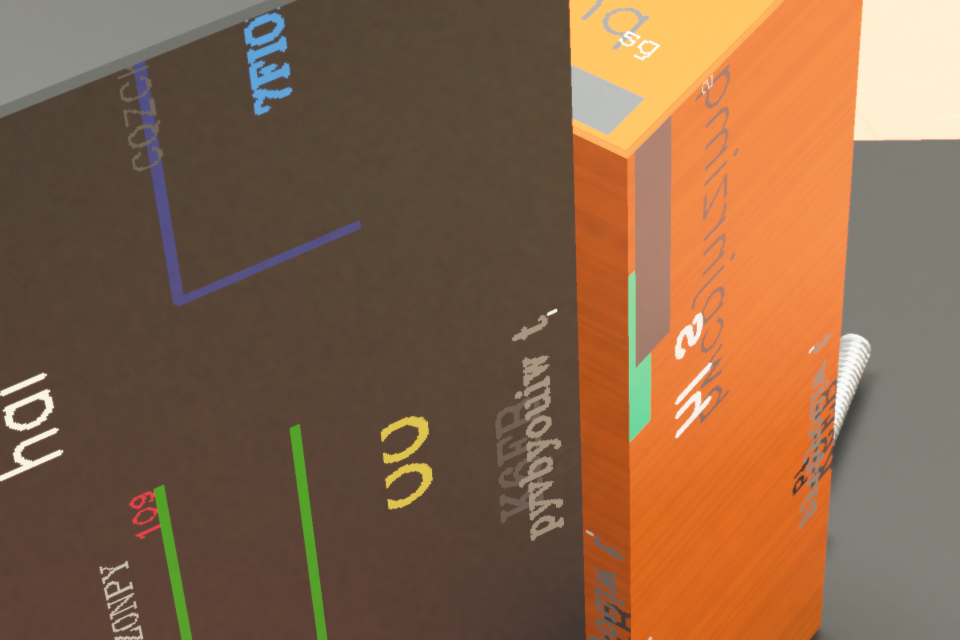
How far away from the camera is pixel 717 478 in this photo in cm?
55.3

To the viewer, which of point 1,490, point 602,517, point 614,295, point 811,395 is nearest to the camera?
point 1,490

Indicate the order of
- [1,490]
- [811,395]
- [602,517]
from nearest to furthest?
[1,490] → [602,517] → [811,395]

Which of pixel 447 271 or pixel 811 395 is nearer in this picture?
pixel 447 271

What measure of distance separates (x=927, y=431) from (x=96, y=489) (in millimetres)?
366

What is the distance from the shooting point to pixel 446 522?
1.247ft

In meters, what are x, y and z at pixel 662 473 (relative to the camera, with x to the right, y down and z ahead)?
(0.032, 0.027, 0.529)

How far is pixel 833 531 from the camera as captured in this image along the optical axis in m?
0.660

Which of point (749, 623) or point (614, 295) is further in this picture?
point (749, 623)

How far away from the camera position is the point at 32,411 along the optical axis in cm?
32.8

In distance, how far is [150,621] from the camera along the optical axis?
14.26 inches

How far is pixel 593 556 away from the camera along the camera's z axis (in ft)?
1.774

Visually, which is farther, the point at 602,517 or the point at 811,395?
the point at 811,395

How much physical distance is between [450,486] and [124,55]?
0.093 meters

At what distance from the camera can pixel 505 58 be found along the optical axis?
0.331 meters

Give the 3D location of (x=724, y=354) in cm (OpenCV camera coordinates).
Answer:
(4.3, 0.6, 53.0)

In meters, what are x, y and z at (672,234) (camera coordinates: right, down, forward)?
(0.031, -0.014, 0.489)

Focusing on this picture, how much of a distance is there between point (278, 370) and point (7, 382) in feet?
0.115

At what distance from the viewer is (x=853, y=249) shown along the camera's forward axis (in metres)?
0.719

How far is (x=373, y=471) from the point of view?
1.200 feet

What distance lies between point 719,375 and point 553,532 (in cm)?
14.3

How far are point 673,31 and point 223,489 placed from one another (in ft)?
0.512

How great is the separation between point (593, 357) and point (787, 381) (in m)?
0.071
